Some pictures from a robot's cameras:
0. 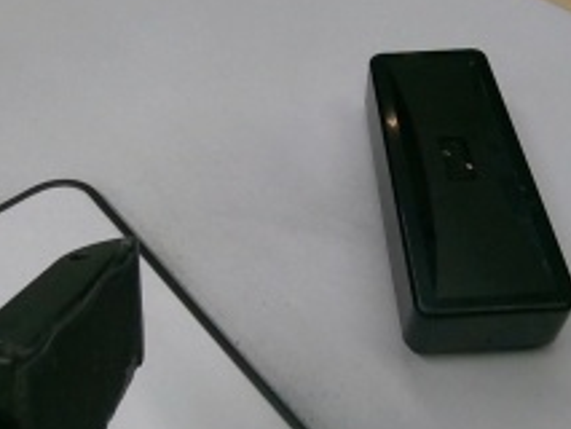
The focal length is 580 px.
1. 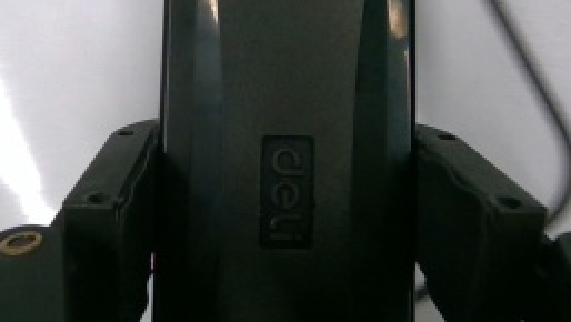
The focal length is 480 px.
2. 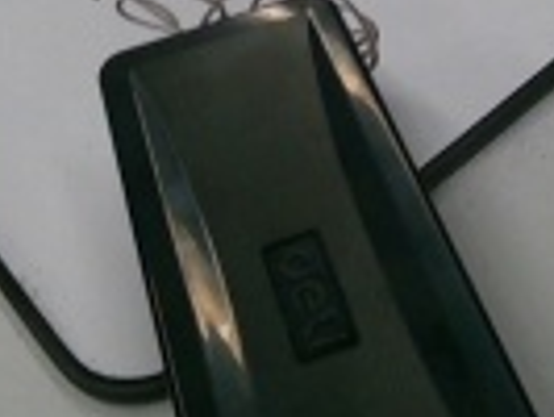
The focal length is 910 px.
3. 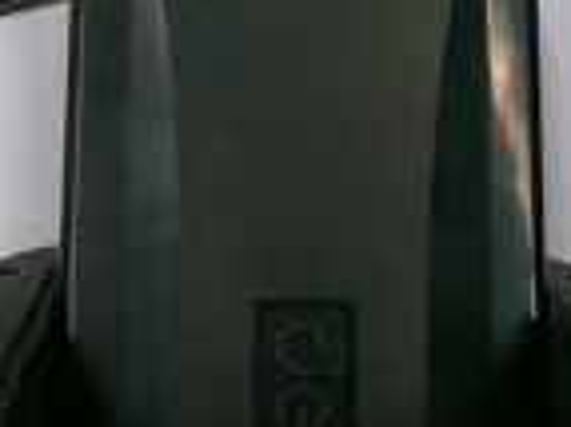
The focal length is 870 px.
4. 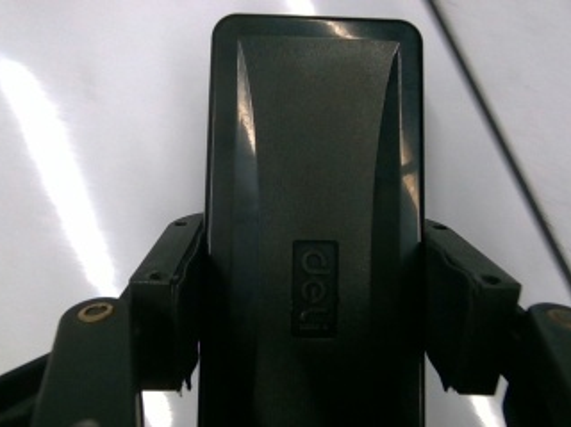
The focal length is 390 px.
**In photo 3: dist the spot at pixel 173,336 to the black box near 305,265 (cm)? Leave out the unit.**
1.3

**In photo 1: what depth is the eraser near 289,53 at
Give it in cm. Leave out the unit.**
7.8

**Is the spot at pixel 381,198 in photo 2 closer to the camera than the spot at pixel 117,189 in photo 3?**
no

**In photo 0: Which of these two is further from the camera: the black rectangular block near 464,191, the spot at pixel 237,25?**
spot at pixel 237,25

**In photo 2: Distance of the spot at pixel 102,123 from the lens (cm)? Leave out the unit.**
21.2

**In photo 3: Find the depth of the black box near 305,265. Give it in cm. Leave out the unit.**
7.9

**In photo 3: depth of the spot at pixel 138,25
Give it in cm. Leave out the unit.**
8.1

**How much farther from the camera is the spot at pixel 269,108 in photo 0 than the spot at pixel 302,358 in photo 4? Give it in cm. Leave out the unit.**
19.6

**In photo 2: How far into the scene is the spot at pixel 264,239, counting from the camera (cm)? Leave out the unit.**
15.0

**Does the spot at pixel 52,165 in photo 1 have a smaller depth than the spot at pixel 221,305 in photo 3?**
no

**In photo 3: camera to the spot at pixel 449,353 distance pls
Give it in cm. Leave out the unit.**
7.9

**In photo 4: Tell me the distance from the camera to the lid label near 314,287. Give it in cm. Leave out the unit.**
7.4

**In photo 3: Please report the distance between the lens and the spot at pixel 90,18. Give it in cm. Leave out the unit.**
8.2

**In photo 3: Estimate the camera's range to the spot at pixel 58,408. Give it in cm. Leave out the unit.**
7.5

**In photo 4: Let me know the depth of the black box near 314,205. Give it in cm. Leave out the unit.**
7.6

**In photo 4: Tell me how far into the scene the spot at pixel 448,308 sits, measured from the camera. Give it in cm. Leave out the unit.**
6.9

